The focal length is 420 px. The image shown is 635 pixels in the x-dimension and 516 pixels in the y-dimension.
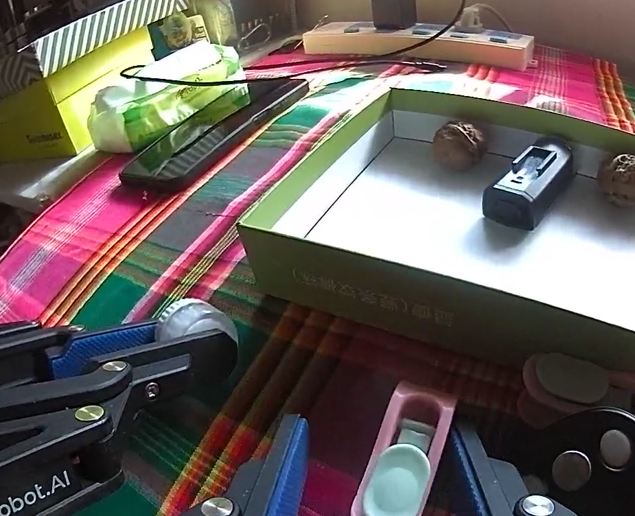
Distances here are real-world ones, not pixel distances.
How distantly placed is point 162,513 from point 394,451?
3.22 inches

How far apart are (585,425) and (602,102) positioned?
0.327 meters

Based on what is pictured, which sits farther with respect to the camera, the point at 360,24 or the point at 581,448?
the point at 360,24

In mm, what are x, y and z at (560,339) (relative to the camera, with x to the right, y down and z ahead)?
(69, 22, 104)

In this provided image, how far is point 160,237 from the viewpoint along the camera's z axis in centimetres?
22.8

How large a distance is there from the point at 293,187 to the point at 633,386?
5.76 inches

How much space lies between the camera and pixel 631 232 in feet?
0.540

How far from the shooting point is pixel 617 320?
5.21 inches

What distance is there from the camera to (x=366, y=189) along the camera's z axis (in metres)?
0.218

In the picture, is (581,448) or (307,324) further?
(307,324)

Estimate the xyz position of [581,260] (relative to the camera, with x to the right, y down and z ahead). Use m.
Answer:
(0.113, -0.002, 0.157)

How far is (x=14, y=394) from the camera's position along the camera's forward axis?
0.266 ft

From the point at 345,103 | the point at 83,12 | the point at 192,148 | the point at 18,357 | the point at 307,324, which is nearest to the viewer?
the point at 18,357

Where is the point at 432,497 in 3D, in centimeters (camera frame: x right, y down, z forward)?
(3.2, 6.9, 10.4)

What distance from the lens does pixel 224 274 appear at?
7.50 inches

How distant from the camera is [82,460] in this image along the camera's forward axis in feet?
0.244

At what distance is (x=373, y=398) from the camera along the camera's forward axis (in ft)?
0.434

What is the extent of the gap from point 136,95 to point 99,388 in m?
0.296

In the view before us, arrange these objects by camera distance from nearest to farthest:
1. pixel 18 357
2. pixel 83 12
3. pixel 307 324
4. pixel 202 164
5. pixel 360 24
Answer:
pixel 18 357 → pixel 307 324 → pixel 202 164 → pixel 360 24 → pixel 83 12

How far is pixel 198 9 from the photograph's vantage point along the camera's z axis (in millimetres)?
484

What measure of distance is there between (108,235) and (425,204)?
0.619ft

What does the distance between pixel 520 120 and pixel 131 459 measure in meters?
0.245
